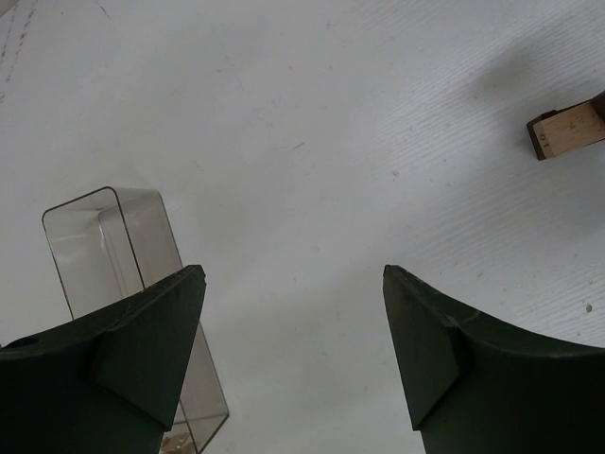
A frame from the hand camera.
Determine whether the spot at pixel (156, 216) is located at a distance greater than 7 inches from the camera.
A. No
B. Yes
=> B
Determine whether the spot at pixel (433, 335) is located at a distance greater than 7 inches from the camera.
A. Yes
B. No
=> B
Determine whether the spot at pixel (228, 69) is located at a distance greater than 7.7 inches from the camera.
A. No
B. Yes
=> B
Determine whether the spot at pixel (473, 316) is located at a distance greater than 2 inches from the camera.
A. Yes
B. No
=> A
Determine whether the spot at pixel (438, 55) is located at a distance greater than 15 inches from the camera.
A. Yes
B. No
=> B
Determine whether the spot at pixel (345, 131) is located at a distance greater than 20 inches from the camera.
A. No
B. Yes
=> A
